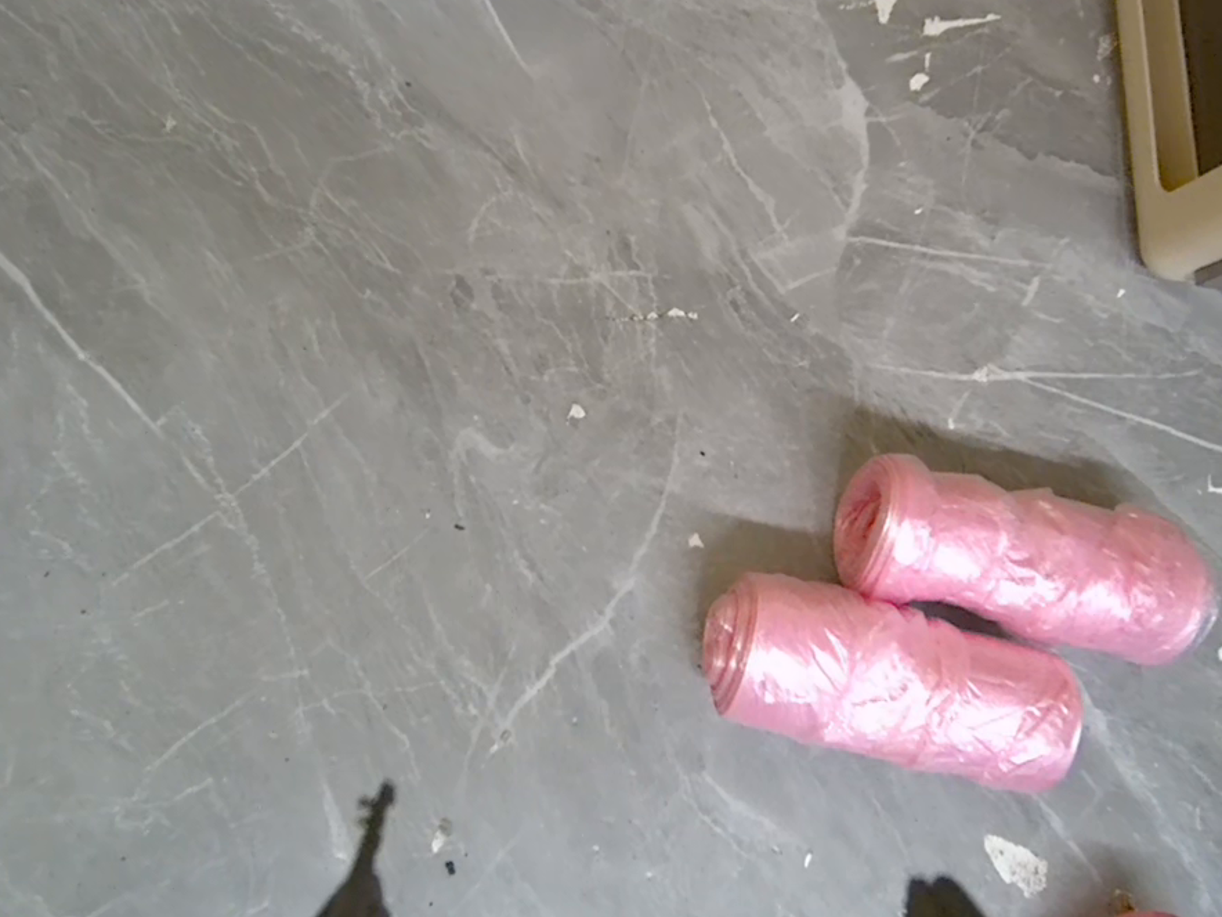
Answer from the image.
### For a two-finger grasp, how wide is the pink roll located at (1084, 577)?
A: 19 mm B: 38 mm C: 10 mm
B

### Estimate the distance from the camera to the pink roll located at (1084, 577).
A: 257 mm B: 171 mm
A

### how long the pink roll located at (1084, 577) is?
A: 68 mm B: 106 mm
B

